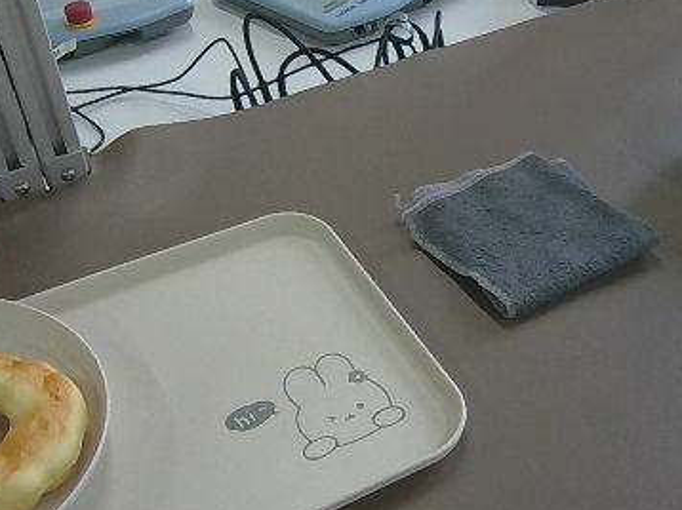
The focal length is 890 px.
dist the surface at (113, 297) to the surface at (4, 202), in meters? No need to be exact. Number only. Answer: 0.14
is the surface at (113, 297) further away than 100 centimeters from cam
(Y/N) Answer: N
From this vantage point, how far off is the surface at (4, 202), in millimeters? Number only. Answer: 633
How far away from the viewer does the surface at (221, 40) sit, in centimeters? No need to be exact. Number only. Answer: 101
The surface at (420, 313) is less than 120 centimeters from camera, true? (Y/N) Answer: Y
